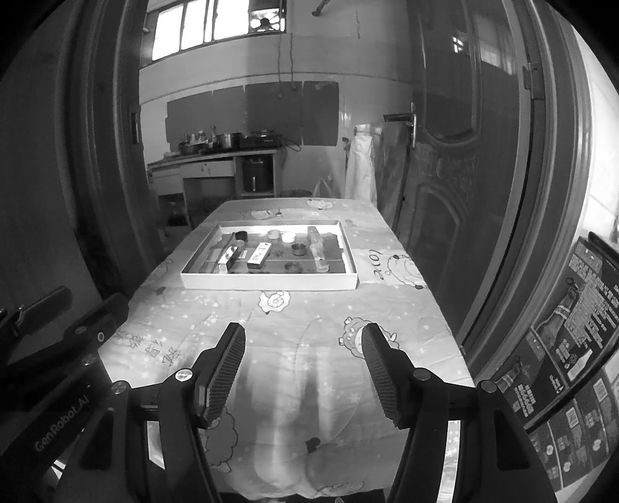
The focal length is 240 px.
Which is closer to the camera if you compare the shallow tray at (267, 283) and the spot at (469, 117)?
Closer: the shallow tray at (267, 283)

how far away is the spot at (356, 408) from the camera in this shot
The camera is 21.5 cm from the spot at (356, 408).

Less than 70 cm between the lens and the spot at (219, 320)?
Yes

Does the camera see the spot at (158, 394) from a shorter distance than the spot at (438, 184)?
Yes

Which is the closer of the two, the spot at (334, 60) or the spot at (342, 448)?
Going with the spot at (342, 448).

